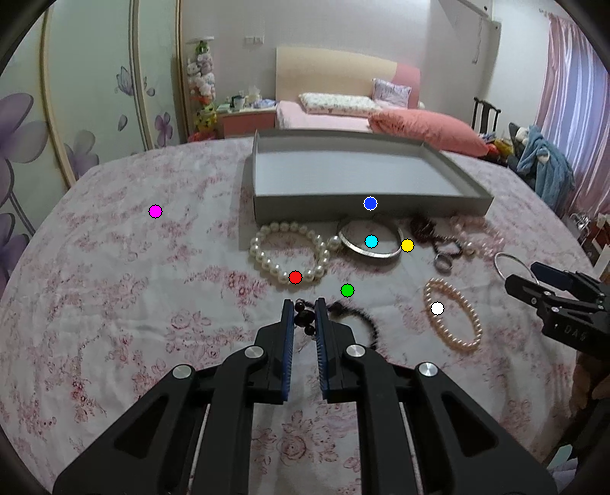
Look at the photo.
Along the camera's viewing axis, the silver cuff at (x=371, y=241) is 8.8 in out.
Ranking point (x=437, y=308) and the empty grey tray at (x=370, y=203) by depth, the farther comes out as the empty grey tray at (x=370, y=203).
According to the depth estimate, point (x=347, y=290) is 7.1 in from the camera.
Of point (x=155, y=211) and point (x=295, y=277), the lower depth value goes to point (x=295, y=277).
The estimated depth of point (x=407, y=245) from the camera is 8.7 in.
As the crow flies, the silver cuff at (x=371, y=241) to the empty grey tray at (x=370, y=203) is 1.5 in.
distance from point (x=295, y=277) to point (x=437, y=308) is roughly 4.8 in
